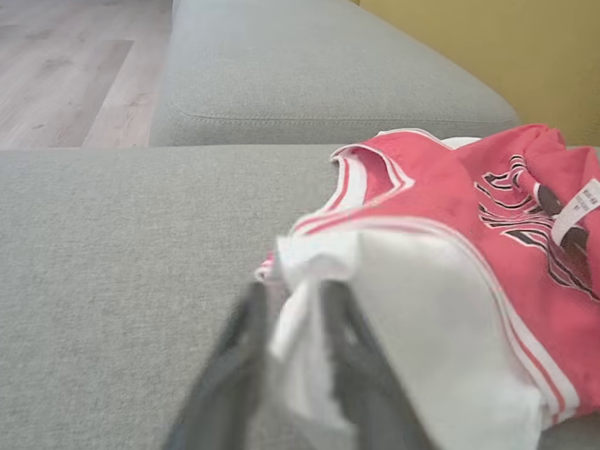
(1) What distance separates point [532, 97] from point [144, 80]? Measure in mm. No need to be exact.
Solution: 1404
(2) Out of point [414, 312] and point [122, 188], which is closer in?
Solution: point [414, 312]
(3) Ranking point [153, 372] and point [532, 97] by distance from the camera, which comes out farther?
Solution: point [532, 97]
